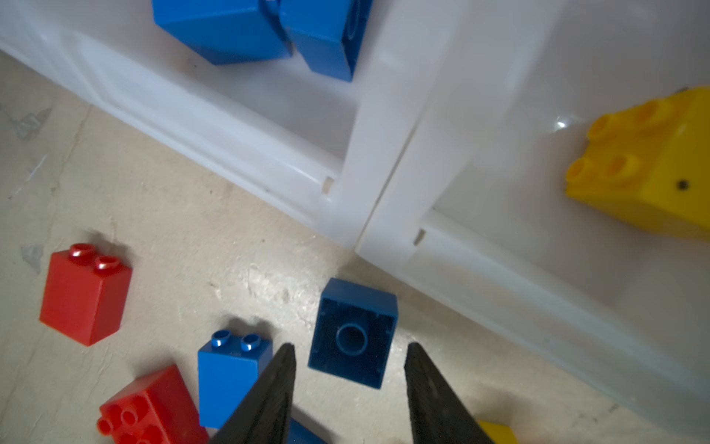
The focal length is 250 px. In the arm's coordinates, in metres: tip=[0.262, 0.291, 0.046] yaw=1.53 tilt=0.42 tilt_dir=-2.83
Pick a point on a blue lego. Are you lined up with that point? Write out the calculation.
Blue lego: at (356, 322)
Going straight down, the gripper lands at: (352, 345)
Gap right in the picture ≈ 0.002 m
Gap up in the picture ≈ 0.010 m
Picture right, in the arm's axes = (cos(yaw), sin(yaw)) = (cos(1.53), sin(1.53)) = (0.041, 0.999)
Picture up, in the arm's axes = (-sin(yaw), cos(yaw)) = (-0.999, 0.041)
Move = gap right * picture right + gap up * picture up = 0.002 * (0.041, 0.999) + 0.010 * (-0.999, 0.041) = (-0.010, 0.002) m
Goal = tip + move = (0.262, 0.291) + (-0.010, 0.002) = (0.252, 0.293) m
Length of the move = sqrt((-0.010)^2 + 0.002^2) = 0.010 m
Lined up (within 0.02 m)? 0.010 < 0.02, so yes
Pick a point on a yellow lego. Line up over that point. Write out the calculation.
Yellow lego: at (639, 176)
Going straight down, the gripper lands at: (352, 345)
Gap right in the picture ≈ 0.087 m
Gap up in the picture ≈ 0.064 m
Picture right, in the arm's axes = (cos(yaw), sin(yaw)) = (cos(1.53), sin(1.53)) = (0.041, 0.999)
Picture up, in the arm's axes = (-sin(yaw), cos(yaw)) = (-0.999, 0.041)
Move = gap right * picture right + gap up * picture up = 0.087 * (0.041, 0.999) + 0.064 * (-0.999, 0.041) = (-0.060, 0.090) m
Goal = tip + move = (0.262, 0.291) + (-0.060, 0.090) = (0.202, 0.381) m
Length of the move = sqrt((-0.060)^2 + 0.090^2) = 0.108 m
Lined up before moving (within 0.02 m)? 0.108 >= 0.02, so no
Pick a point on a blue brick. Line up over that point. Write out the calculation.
Blue brick: at (230, 367)
Going straight down, the gripper lands at: (352, 345)
Gap right in the picture ≈ -0.059 m
Gap up in the picture ≈ -0.018 m
Picture right, in the arm's axes = (cos(yaw), sin(yaw)) = (cos(1.53), sin(1.53)) = (0.041, 0.999)
Picture up, in the arm's axes = (-sin(yaw), cos(yaw)) = (-0.999, 0.041)
Move = gap right * picture right + gap up * picture up = -0.059 * (0.041, 0.999) + (-0.018) * (-0.999, 0.041) = (0.016, -0.060) m
Goal = tip + move = (0.262, 0.291) + (0.016, -0.060) = (0.278, 0.231) m
Length of the move = sqrt(0.016^2 + (-0.060)^2) = 0.062 m
Lined up before moving (within 0.02 m)? 0.062 >= 0.02, so no
